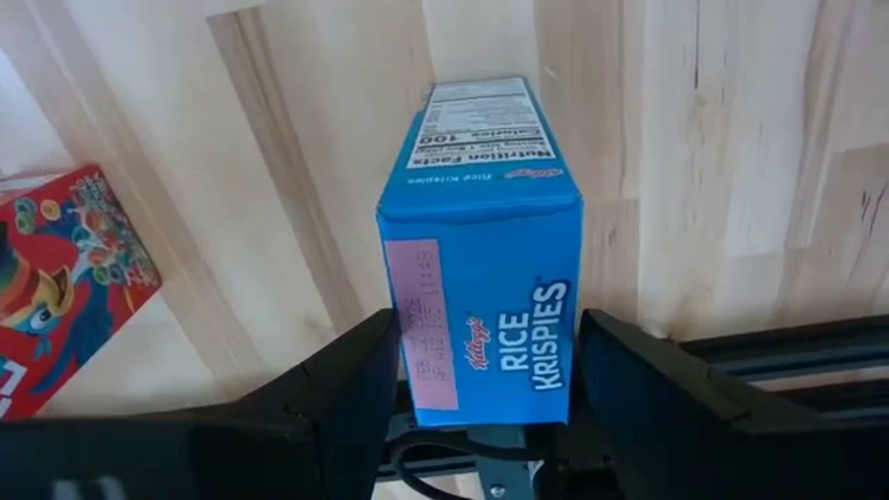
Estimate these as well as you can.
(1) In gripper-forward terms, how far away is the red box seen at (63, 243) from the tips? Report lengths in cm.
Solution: 6.7 cm more.
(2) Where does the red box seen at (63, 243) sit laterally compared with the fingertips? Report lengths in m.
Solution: Best guess: 0.161 m to the left.
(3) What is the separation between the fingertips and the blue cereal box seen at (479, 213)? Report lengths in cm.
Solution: 3.6 cm in a straight line.
